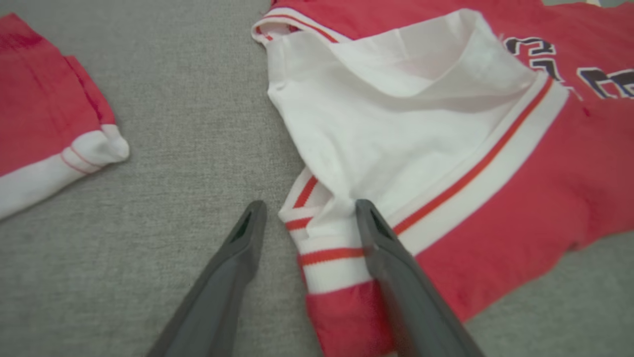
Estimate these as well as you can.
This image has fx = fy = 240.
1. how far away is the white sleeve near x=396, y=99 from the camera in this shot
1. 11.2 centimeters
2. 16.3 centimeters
1
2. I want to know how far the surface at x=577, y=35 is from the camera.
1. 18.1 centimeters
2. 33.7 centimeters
1
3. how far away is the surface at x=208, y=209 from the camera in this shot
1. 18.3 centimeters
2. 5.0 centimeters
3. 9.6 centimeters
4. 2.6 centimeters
3
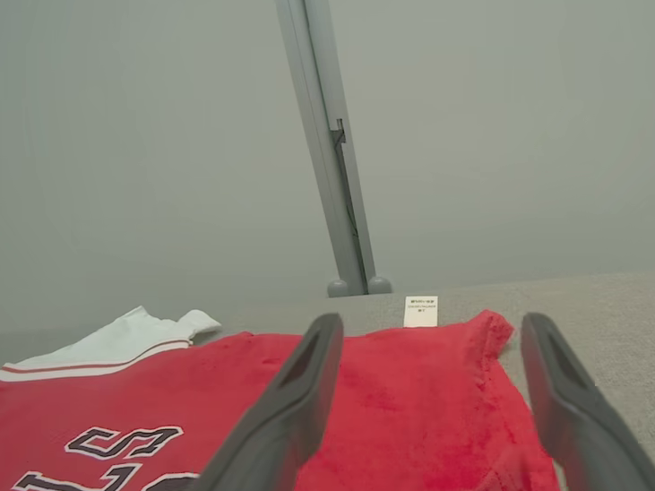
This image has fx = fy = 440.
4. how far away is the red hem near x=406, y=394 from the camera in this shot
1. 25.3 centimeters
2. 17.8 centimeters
1
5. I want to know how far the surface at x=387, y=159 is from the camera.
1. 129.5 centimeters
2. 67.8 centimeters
2
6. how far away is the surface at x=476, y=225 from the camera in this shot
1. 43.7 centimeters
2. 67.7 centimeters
2
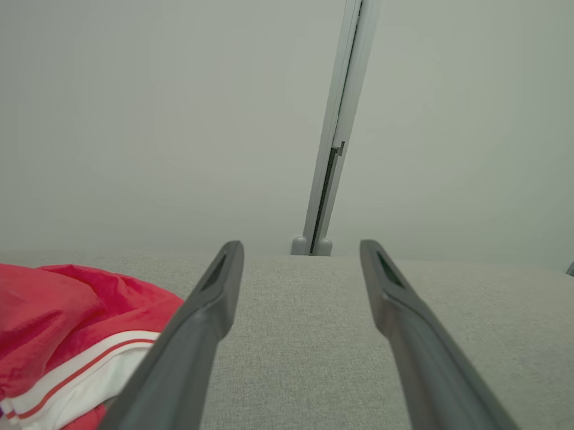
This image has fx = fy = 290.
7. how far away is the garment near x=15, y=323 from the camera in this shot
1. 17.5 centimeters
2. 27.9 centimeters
1
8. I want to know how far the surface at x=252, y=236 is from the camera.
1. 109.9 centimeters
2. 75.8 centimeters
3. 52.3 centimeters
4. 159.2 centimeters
2
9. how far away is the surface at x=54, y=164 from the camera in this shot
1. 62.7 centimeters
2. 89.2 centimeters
1
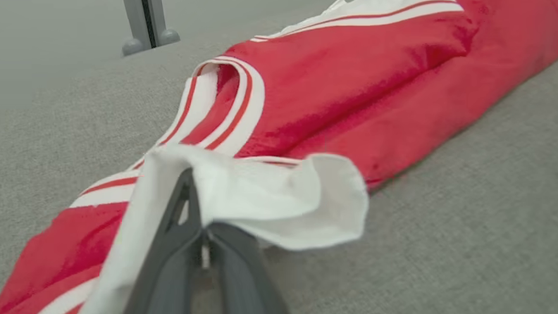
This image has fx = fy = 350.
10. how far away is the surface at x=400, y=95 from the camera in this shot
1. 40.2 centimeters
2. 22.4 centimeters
2
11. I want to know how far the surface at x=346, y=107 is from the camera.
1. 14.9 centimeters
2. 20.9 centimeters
2
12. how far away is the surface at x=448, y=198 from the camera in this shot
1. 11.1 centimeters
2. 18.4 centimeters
2
